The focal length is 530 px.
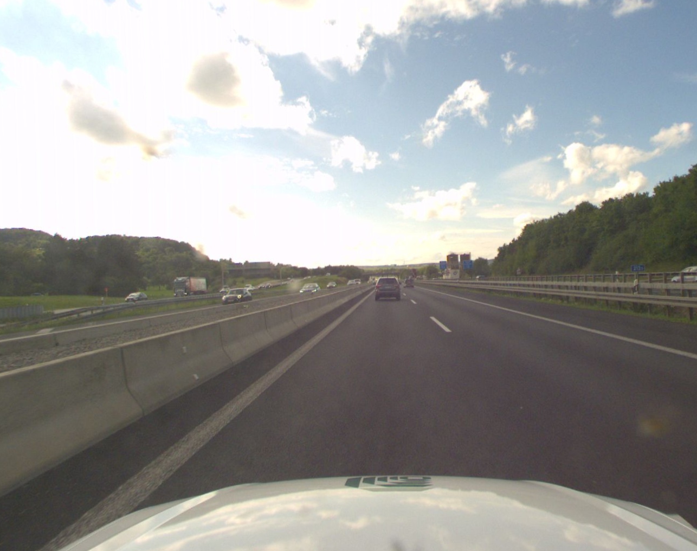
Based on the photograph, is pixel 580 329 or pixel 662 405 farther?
pixel 580 329

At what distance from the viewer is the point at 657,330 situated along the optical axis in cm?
1361

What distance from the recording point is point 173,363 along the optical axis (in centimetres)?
752

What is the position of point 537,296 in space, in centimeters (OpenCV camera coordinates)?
(1284, 145, 3467)

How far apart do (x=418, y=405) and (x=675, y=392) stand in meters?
3.32

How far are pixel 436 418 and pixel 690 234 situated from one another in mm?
53519

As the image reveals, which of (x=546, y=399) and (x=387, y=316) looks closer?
(x=546, y=399)

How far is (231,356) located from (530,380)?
5253 millimetres

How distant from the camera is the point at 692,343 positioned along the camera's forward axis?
10.8m

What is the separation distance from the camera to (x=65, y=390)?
5.10 meters

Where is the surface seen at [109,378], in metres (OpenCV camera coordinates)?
(-2.55, 1.10, 5.83)

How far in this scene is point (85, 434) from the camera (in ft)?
16.5

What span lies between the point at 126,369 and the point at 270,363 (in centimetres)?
393

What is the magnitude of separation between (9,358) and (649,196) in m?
83.8

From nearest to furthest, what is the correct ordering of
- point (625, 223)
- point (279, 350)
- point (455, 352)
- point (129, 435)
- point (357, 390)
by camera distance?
point (129, 435) < point (357, 390) < point (455, 352) < point (279, 350) < point (625, 223)

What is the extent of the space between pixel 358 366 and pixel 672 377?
489 centimetres

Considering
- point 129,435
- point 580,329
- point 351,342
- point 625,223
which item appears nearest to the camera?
point 129,435

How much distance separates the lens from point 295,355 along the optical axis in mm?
10900

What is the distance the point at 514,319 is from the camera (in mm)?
18088

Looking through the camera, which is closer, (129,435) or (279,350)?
(129,435)

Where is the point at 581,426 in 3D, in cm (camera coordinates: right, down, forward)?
(233, 149, 509)

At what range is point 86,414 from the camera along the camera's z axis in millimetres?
5281

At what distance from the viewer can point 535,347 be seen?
10865 millimetres
